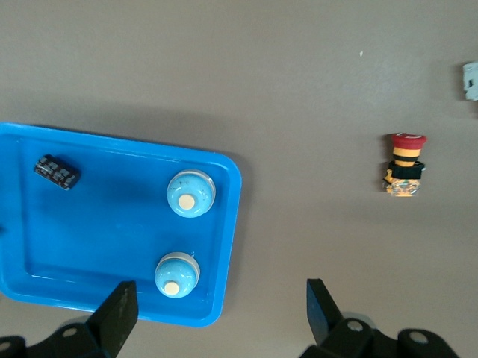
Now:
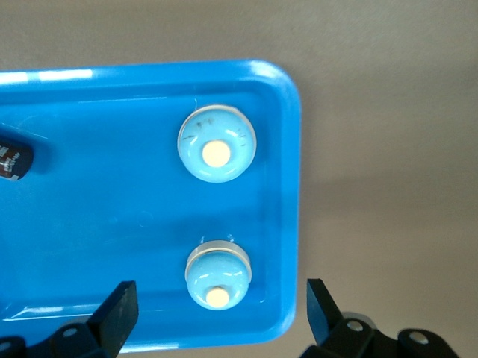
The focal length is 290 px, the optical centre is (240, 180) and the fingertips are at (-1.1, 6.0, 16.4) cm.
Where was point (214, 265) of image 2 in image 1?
[175, 267]
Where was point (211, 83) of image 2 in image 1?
[192, 160]
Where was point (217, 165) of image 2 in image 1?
[186, 208]
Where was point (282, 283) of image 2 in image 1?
[215, 288]
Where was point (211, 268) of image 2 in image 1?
[173, 269]
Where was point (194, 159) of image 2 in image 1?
[174, 201]
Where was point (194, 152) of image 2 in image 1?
[174, 197]
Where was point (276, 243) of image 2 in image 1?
[217, 262]
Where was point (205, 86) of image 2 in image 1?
[189, 160]
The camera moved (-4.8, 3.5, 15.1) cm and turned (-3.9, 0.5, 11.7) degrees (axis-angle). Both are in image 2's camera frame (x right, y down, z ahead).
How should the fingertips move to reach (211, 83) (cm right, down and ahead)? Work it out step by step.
In image 1: (192, 160)
Lens distortion: small
Corrected for the turn = (192, 160) rotated by (3.9, -0.5, -11.7) degrees = (184, 151)
Parallax in y = 151 - 83 = 68 px
Pixels from centre = 151 - 180 = -29 px
Depth = (focal length * move down - pixels from centre * move ahead) / parallax = (290 * 3.5 - (-29) * 15.1) / 68 = (1015 - (-437.9)) / 68 = 1452.9 / 68 = 21.4 cm
Right of the camera = (x - centre x) * depth / focal length = (211 - 240) * 21.4 / 290 = -2.1 cm
Down from the camera = (y - centre y) * depth / focal length = (83 - 180) * 21.4 / 290 = -7.2 cm
Offset = (right, down, depth) - fingertips = (-2.1, -7.2, 21.4) - (-1.1, 6.0, 16.4) = (-1.0, -13.2, 5.0) cm
Between the fingers? no
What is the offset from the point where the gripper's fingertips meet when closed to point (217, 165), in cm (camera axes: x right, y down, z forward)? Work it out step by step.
In image 1: (186, 208)
Lens distortion: small
Corrected for the turn = (186, 208) rotated by (3.9, -0.5, -11.7) degrees = (188, 199)
Parallax in y = 199 - 165 = 34 px
Pixels from centre = 199 - 180 = 19 px
Depth = (focal length * move down - pixels from centre * move ahead) / parallax = (290 * 3.5 - 19 * 15.1) / 34 = (1015 - 286.9) / 34 = 728.1 / 34 = 21.4 cm
Right of the camera = (x - centre x) * depth / focal length = (217 - 240) * 21.4 / 290 = -1.7 cm
Down from the camera = (y - centre y) * depth / focal length = (165 - 180) * 21.4 / 290 = -1.1 cm
Offset = (right, down, depth) - fingertips = (-1.7, -1.1, 21.4) - (-1.1, 6.0, 16.4) = (-0.6, -7.1, 5.0) cm
Between the fingers? no
